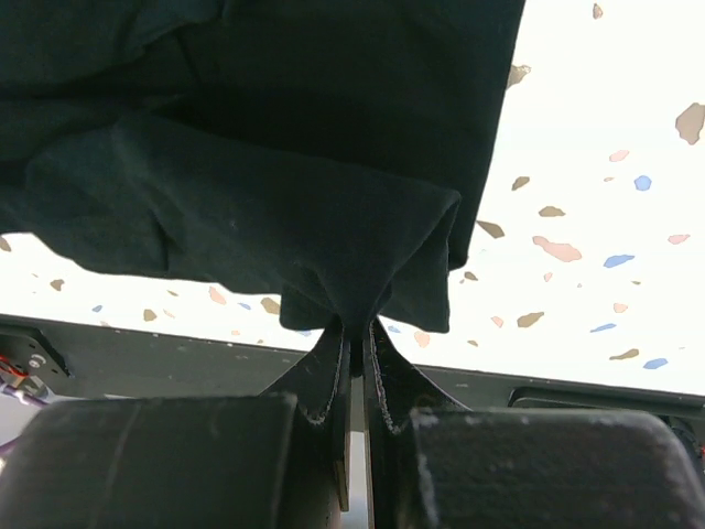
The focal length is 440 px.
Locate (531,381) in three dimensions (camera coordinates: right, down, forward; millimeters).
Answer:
(127, 83, 323)

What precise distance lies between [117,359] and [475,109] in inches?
14.92

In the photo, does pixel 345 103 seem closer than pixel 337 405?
No

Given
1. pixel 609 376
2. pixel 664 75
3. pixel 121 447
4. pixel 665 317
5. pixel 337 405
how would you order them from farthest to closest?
pixel 609 376
pixel 665 317
pixel 664 75
pixel 337 405
pixel 121 447

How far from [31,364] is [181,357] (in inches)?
6.76

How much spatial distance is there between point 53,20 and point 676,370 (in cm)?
40.3

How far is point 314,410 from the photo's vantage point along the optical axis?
7.2 centimetres

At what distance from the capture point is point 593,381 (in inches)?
12.31

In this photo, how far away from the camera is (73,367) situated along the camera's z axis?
0.42 m

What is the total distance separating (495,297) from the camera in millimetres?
270

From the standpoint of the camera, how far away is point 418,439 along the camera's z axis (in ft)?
0.11

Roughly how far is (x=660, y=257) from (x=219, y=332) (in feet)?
0.99

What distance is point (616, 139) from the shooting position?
7.55 inches

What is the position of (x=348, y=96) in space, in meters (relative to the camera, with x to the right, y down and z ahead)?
(-0.006, -0.077, 0.190)

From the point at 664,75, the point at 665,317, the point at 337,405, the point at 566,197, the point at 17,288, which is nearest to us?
the point at 337,405

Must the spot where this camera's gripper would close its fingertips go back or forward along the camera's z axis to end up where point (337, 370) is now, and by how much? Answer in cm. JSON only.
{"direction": "back", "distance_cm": 5.5}

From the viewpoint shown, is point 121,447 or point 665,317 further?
point 665,317

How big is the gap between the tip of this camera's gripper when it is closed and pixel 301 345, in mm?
199

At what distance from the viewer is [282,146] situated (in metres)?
0.21

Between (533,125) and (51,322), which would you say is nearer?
(533,125)

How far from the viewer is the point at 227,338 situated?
1.148 feet

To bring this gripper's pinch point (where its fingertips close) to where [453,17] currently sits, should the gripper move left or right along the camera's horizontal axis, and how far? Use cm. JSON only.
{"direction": "right", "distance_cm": 3.6}

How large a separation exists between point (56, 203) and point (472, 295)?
23.3 cm

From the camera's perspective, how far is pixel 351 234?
0.499ft

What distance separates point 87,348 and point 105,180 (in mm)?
264

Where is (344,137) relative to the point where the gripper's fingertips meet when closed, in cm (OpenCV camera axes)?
(-0.7, -8.1, 5.4)

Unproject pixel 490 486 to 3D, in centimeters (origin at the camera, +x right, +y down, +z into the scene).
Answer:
(0.9, 1.5, 3.0)
